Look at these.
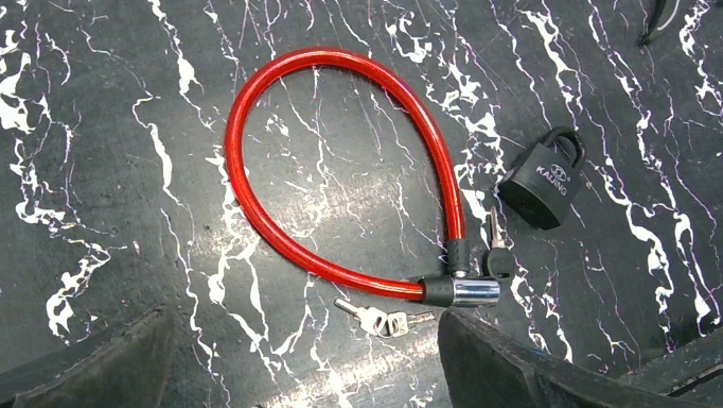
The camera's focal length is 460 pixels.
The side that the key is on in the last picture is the right.
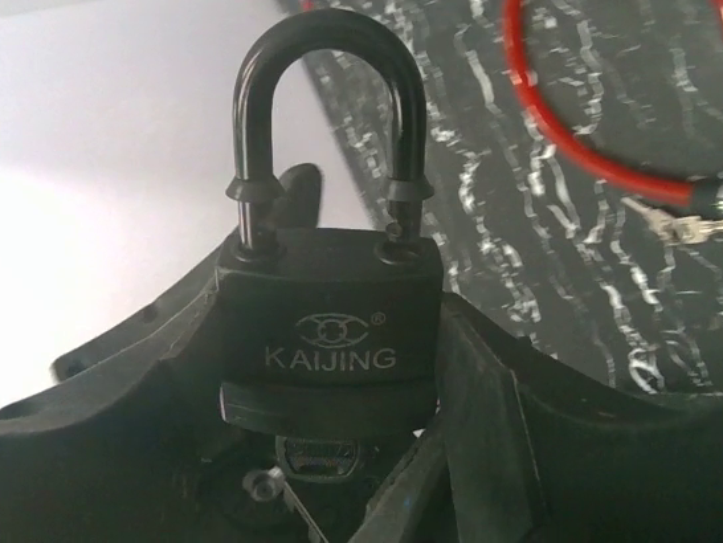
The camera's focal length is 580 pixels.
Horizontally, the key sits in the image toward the right.
